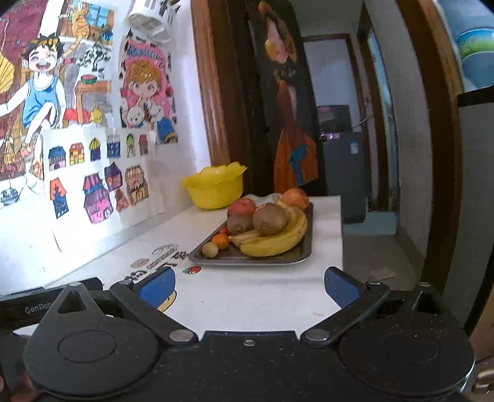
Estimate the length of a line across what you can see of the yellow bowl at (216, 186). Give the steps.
Actual size ≈ 17.6 cm
Edge pixels: (187, 193), (243, 182)
Size in pixels = √((243 − 187)² + (193 − 182)²) = 57 px
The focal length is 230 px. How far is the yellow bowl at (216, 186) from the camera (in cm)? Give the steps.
Depth = focal length × actual size ÷ size in pixels = 230 × 17.6 ÷ 57 = 71.0 cm
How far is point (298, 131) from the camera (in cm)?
133.6
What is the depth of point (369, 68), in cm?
189.1
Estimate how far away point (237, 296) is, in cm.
27.7
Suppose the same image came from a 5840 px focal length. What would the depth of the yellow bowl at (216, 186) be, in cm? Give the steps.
Depth = focal length × actual size ÷ size in pixels = 5840 × 17.6 ÷ 57 = 1803.2 cm
